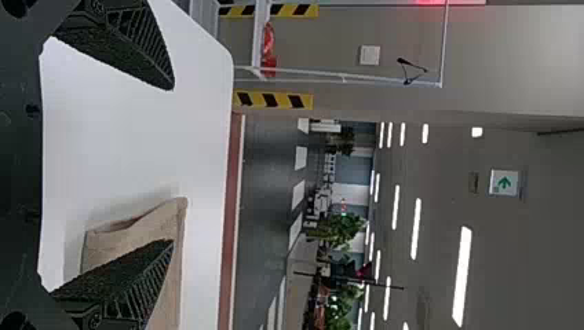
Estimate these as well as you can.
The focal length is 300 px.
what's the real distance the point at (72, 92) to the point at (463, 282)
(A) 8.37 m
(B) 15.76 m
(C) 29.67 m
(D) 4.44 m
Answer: D
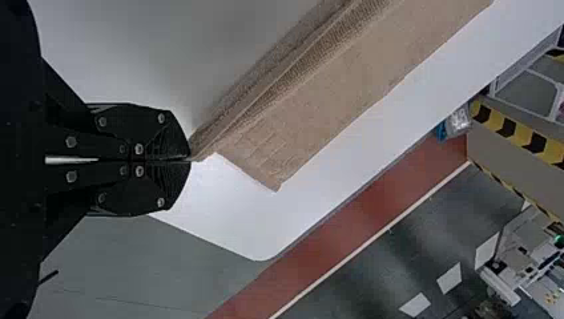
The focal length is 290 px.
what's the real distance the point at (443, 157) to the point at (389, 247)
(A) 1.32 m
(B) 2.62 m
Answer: A
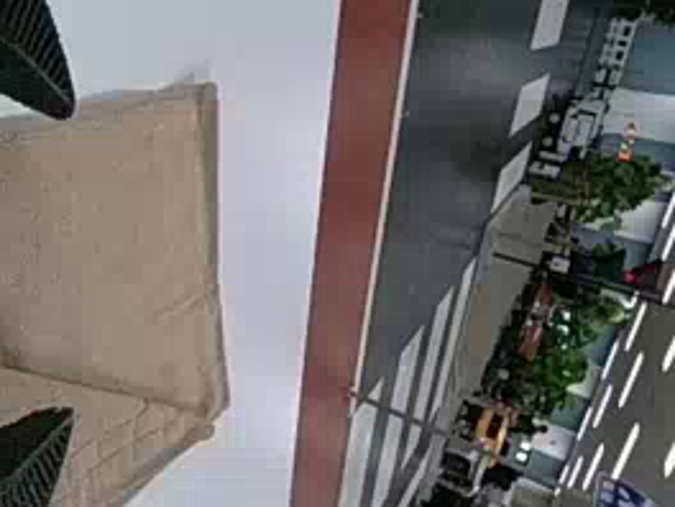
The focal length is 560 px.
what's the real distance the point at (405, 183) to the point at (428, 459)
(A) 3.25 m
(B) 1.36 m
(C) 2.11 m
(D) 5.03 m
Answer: D
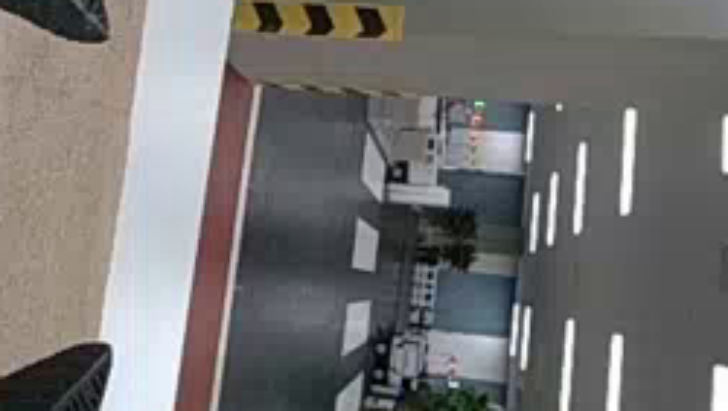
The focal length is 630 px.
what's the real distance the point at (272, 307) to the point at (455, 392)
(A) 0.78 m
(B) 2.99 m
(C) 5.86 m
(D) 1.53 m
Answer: C
